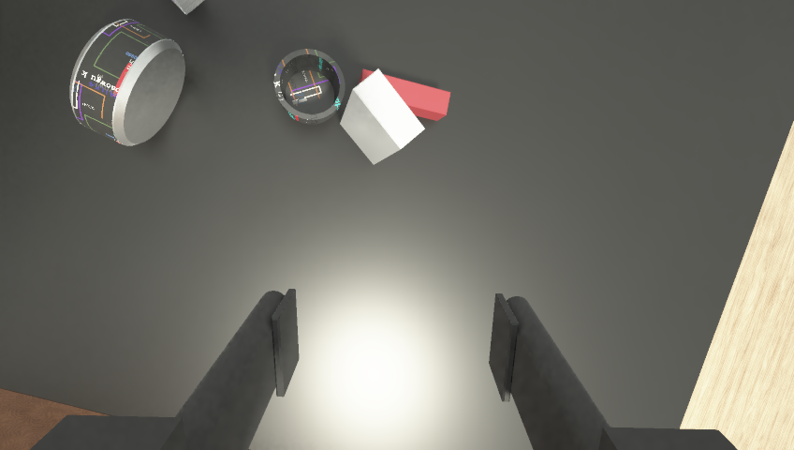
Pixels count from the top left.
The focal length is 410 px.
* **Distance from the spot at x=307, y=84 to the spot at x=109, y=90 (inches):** 5.8
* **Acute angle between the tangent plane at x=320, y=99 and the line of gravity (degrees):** 90
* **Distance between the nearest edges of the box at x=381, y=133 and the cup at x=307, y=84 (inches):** 0.3
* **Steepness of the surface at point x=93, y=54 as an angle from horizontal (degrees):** 5
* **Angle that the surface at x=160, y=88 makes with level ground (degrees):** 90
